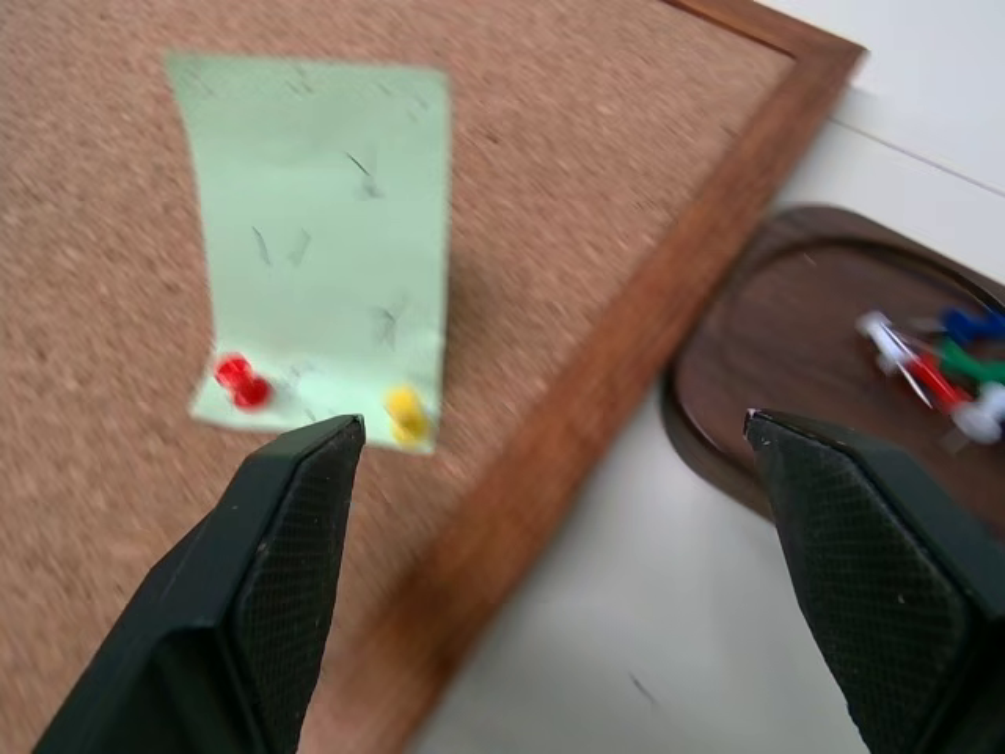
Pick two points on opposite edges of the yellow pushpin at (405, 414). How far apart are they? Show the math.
Actual size ≈ 1.2 cm
Endpoints: (397, 387), (415, 443)
Apparent size = sqrt((415 - 397)^2 + (443 - 387)^2) = 59 px
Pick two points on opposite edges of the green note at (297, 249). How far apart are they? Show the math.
Actual size ≈ 5.0 cm
Endpoints: (206, 249), (446, 249)
Apparent size = 446 - 206 = 240 px
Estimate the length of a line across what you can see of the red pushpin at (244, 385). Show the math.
Actual size ≈ 1.2 cm
Endpoints: (220, 360), (261, 404)
Apparent size = sqrt((261 - 220)^2 + (404 - 360)^2) = 60 px
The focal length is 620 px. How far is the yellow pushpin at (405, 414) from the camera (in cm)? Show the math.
Distance from the camera = focal length * actual size / apparent size = 620 * 1.2 / 59 = 12.6 cm
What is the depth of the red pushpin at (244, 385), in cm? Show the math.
Distance from the camera = focal length * actual size / apparent size = 620 * 1.2 / 60 = 12.4 cm
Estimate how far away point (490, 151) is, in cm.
17.0
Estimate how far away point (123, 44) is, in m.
0.182
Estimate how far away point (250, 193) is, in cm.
11.9
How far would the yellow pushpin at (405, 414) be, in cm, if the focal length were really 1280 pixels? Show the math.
Distance from the camera = focal length * actual size / apparent size = 1280 * 1.2 / 59 = 26.0 cm
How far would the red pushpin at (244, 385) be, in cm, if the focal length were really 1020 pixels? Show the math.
Distance from the camera = focal length * actual size / apparent size = 1020 * 1.2 / 60 = 20.4 cm
